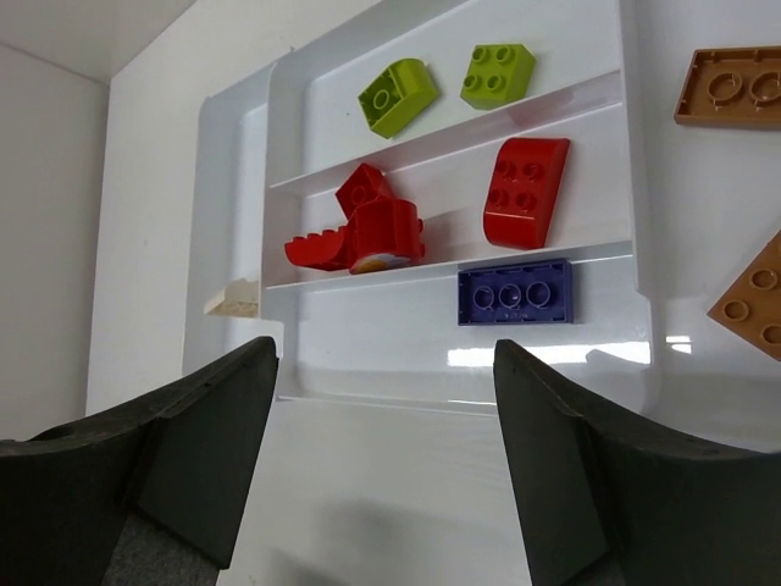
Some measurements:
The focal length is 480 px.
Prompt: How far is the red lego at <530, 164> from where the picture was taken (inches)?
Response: 9.8 in.

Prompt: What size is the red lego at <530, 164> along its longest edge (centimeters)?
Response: 5.9 cm.

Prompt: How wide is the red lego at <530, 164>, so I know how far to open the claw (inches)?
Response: 1.4 in.

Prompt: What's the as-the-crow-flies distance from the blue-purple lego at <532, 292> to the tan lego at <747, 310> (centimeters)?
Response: 9.3 cm.

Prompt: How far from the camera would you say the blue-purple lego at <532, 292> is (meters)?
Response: 0.252 m.

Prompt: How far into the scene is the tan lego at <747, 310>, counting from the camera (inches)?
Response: 7.6 in.

